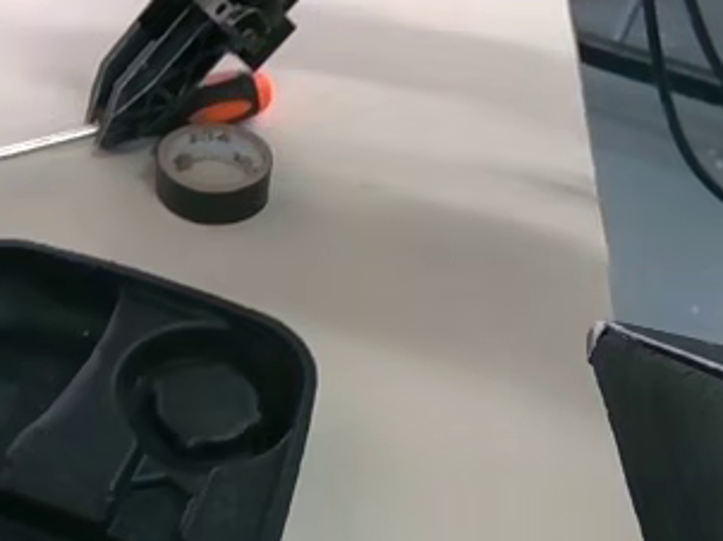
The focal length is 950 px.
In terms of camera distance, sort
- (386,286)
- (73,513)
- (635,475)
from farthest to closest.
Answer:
(386,286)
(73,513)
(635,475)

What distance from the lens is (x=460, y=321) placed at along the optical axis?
1.226ft

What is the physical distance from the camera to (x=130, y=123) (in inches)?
16.34

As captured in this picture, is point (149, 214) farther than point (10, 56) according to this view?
No

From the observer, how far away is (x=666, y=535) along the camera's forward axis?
9.1 cm

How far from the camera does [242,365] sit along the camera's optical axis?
31.2cm

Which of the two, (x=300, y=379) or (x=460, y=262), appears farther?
(x=460, y=262)

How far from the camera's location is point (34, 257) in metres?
0.322

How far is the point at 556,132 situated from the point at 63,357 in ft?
0.931

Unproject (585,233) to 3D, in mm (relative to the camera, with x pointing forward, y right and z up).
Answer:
(429, 94, 15)

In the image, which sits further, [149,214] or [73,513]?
[149,214]

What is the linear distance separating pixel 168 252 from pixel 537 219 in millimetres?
163

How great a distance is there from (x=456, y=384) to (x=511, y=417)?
0.074 ft

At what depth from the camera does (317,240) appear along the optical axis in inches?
15.59

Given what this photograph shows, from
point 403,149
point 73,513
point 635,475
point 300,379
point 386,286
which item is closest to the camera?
point 635,475

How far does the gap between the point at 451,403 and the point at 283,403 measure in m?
0.069

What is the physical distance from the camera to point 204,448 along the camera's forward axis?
284mm

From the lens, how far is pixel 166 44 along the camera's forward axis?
1.340 feet

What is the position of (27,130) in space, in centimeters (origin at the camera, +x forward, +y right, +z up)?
(42.1, -15.3, 6.5)

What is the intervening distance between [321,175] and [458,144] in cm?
7.4

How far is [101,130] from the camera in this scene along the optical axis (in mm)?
416

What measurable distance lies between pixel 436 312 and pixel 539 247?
6.7 centimetres

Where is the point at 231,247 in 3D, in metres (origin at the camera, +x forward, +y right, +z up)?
(0.385, -0.054, 0.009)
